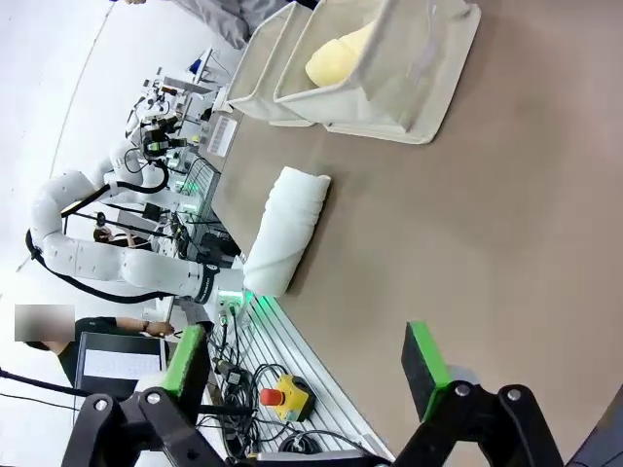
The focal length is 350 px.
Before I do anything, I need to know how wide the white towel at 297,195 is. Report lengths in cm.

8.0 centimeters

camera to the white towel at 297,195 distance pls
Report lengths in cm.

53.1 centimeters

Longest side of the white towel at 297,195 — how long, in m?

0.200 meters

